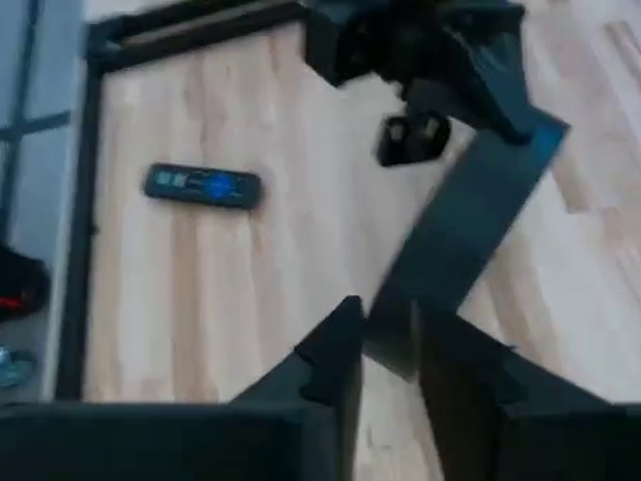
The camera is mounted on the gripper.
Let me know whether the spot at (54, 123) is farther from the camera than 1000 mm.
Yes

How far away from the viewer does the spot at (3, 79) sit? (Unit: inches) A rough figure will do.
Around 75 in.

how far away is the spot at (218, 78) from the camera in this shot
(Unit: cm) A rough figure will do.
Depth: 57 cm.

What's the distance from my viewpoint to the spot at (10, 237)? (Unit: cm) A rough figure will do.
Close to 154 cm.

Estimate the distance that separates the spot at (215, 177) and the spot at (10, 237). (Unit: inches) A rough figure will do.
It comes to 56 in.

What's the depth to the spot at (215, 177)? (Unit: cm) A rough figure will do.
About 48 cm.

